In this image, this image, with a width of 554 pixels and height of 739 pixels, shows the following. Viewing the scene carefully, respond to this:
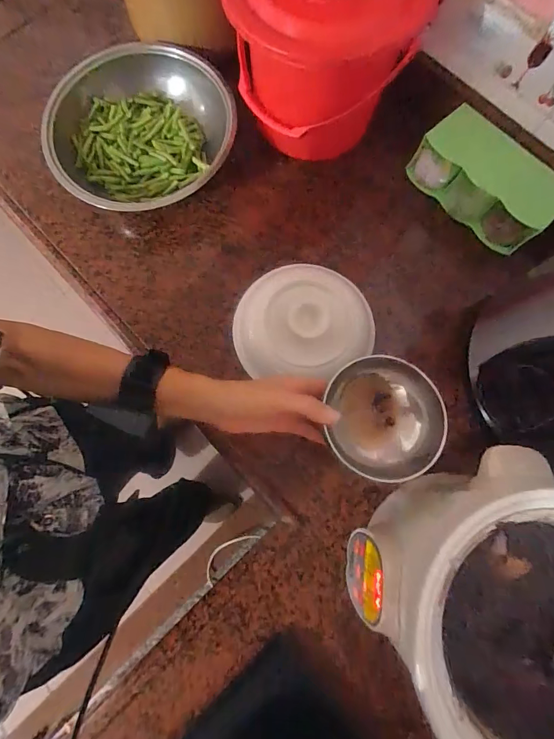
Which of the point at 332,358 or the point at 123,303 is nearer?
the point at 332,358

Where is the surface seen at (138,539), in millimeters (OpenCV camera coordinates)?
(-346, 415, 958)

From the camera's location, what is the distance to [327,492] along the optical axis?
0.531 m

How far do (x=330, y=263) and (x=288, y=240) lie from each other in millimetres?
73

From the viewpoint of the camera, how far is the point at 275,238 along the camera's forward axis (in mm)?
589

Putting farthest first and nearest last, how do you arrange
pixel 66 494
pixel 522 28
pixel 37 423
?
pixel 522 28 → pixel 37 423 → pixel 66 494

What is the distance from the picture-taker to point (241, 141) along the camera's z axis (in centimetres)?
64.7

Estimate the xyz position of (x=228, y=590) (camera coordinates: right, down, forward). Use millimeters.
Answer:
(-63, 277, 501)

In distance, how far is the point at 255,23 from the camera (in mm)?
392

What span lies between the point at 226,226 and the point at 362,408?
352mm

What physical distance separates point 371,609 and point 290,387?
9.01 inches

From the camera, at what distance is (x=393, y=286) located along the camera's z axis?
592mm

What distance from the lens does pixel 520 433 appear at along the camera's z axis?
422mm

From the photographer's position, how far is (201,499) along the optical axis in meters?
1.043

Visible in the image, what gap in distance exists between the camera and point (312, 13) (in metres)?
0.397

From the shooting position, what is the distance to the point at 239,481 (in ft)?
4.078

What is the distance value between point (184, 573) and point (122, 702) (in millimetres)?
717

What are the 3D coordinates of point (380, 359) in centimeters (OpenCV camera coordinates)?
(10.6, -1.2, 41.6)

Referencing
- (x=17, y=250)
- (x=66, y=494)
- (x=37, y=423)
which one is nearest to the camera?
(x=66, y=494)

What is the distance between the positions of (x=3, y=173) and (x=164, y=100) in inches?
11.37

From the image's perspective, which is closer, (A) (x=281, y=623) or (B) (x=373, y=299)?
(A) (x=281, y=623)

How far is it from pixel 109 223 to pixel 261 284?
0.263 meters
